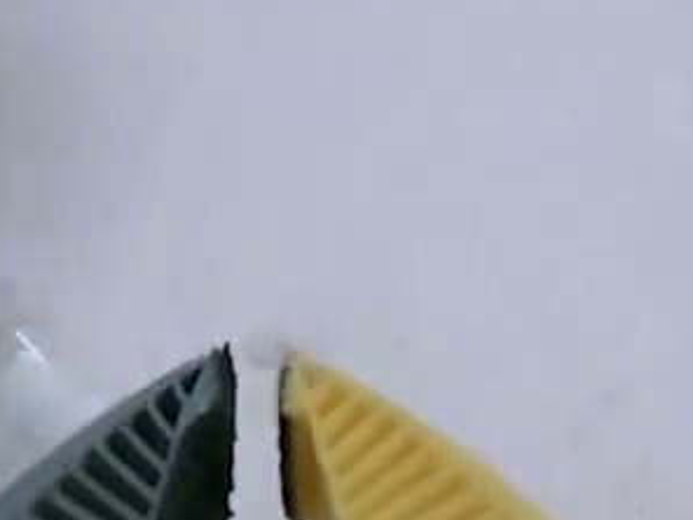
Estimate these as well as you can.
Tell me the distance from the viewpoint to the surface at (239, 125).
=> Somewhere near 23.3 cm.
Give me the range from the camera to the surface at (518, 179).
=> Maybe 24.3 cm.
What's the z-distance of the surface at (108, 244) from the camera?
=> Looks like 22.3 cm.
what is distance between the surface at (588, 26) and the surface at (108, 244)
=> It's about 12.5 cm.
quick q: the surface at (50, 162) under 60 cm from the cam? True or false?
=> True
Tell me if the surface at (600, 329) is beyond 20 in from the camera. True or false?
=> False
